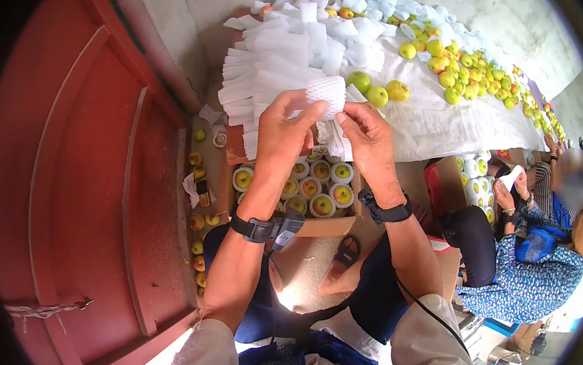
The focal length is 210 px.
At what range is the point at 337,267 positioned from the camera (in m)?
0.720

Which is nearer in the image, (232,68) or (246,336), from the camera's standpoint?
(246,336)

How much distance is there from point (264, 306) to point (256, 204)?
25.8 centimetres

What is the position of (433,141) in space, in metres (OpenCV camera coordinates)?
(0.404, -0.120, 0.481)

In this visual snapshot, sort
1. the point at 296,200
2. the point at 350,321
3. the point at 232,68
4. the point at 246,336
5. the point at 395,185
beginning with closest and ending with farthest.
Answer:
1. the point at 395,185
2. the point at 246,336
3. the point at 350,321
4. the point at 232,68
5. the point at 296,200

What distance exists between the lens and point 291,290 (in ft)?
2.513

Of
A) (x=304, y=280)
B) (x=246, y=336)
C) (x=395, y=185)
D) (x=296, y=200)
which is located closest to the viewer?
(x=395, y=185)

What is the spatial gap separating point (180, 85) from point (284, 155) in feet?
2.633

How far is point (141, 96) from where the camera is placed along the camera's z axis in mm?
542

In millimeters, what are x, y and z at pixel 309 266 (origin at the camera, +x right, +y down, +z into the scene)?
(71, 340, 790)

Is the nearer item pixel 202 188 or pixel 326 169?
pixel 326 169

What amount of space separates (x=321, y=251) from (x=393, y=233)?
1.745ft

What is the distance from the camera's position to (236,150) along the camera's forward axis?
18.67 inches

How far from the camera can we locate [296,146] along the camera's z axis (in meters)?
0.258

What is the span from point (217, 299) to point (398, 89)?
2.100 feet

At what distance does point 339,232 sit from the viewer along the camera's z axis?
63.8 centimetres

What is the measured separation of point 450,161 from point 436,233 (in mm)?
356

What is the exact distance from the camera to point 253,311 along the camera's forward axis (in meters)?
0.366

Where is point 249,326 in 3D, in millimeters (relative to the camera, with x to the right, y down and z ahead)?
(-92, 312, 361)

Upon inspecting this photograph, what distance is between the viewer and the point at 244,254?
0.281 metres

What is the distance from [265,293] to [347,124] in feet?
1.171

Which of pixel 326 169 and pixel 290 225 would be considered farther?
pixel 326 169

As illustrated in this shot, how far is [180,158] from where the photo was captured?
84.0cm
